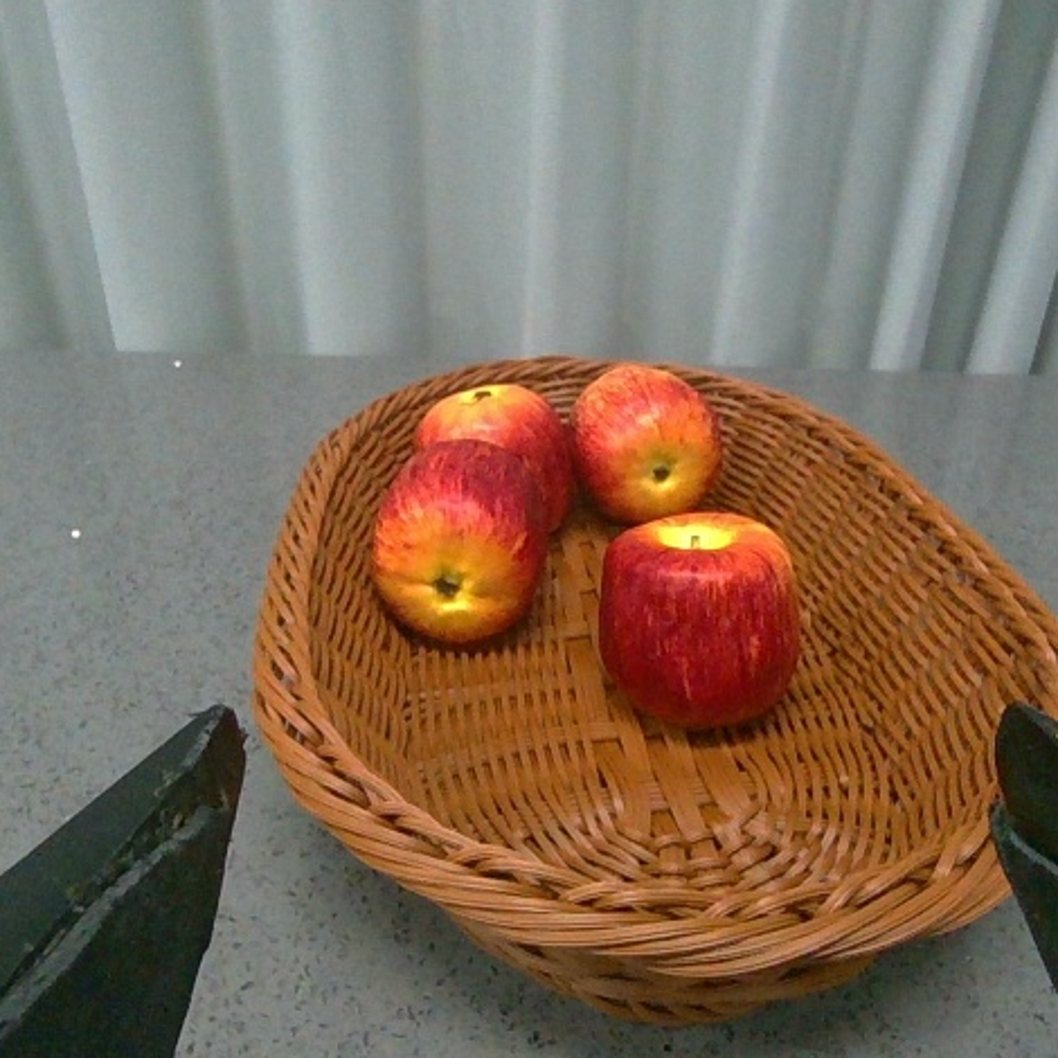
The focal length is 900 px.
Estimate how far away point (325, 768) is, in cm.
20.9
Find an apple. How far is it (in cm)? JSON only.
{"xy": [696, 586], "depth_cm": 26.9}
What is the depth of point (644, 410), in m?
0.380
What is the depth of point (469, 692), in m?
0.319
